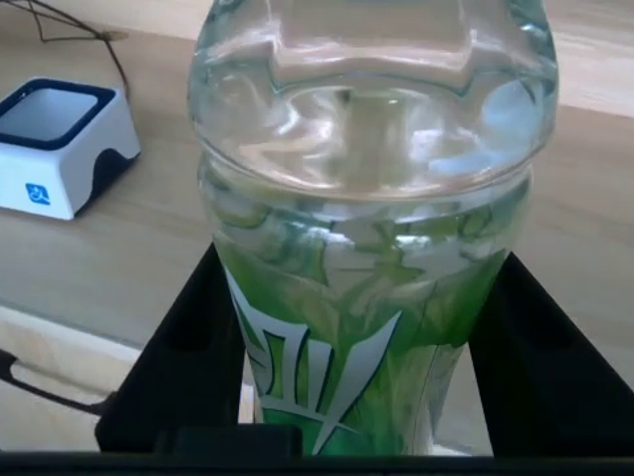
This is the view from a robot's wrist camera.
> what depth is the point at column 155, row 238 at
Roughly 0.353 m
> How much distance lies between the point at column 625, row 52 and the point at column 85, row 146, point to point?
Roughly 0.589 m
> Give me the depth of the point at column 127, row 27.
Roughly 0.711 m
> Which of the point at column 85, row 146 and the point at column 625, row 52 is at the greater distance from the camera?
The point at column 625, row 52
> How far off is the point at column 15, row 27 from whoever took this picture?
Roughly 0.681 m
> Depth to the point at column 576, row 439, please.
Roughly 0.063 m
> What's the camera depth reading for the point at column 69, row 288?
Roughly 0.314 m
